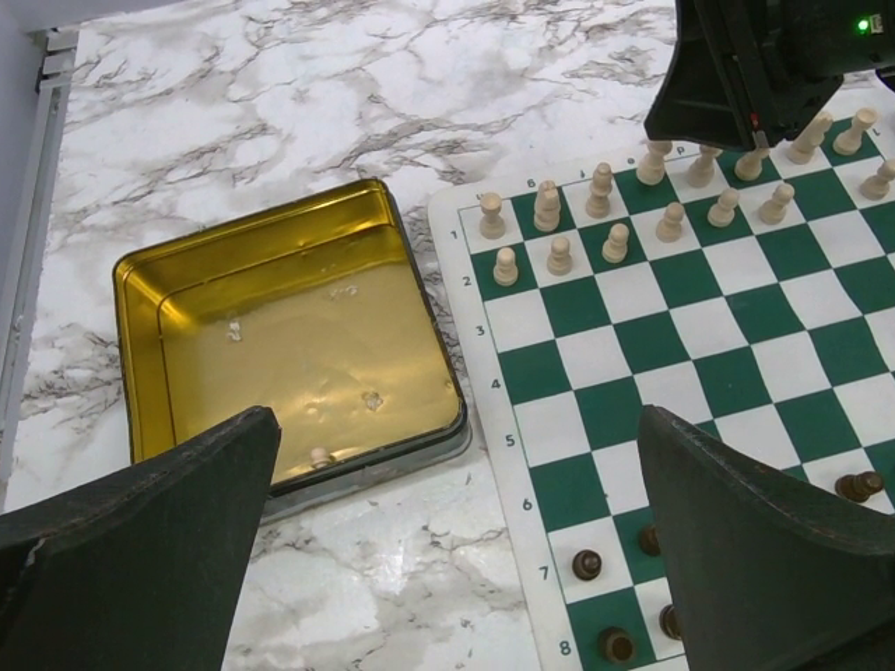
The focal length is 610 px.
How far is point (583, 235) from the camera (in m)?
0.407
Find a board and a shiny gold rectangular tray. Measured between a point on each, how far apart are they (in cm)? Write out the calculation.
Board: at (822, 334), depth ≈ 36.6 cm
Shiny gold rectangular tray: at (276, 315), depth ≈ 39.3 cm
Gap in the image plane ≈ 34.1 cm
Depth gap = 39.3 - 36.6 = 2.7 cm
Total distance = √(gap in the image plane² + depth gap²) = √(34.1² + 2.7²) = 34.2 cm
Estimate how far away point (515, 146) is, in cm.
44.3
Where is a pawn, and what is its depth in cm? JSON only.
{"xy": [774, 208], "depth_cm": 39.4}
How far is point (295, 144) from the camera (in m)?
0.457
